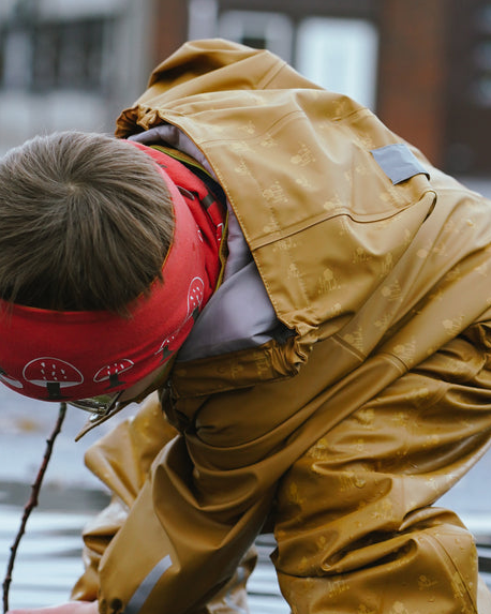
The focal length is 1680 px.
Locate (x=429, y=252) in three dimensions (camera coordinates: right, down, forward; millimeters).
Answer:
(222, -66, 2030)

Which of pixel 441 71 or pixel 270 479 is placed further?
pixel 441 71

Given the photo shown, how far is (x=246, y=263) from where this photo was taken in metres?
1.87

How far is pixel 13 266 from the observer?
1700 millimetres

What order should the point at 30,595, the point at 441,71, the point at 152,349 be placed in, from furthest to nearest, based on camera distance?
the point at 441,71 > the point at 30,595 > the point at 152,349

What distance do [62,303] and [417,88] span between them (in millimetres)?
23040

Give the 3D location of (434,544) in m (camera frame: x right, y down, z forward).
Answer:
(0.22, 0.27, 1.90)

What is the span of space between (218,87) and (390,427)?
523 mm

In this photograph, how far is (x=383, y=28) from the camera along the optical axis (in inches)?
958

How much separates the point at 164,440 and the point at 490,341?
51 cm

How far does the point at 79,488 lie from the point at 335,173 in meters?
1.91

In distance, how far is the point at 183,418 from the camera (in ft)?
6.53

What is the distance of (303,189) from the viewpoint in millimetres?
1897

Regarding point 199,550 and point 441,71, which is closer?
point 199,550

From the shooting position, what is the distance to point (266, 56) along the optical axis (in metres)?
2.24

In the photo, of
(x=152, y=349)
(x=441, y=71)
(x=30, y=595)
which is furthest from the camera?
(x=441, y=71)

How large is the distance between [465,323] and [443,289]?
0.05 metres

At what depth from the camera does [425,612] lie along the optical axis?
1895 millimetres

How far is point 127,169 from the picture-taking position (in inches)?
69.5

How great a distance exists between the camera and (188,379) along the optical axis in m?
1.89

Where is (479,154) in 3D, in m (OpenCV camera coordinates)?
(3.48, -2.26, 25.08)

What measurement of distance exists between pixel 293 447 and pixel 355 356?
128mm

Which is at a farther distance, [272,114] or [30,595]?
[30,595]
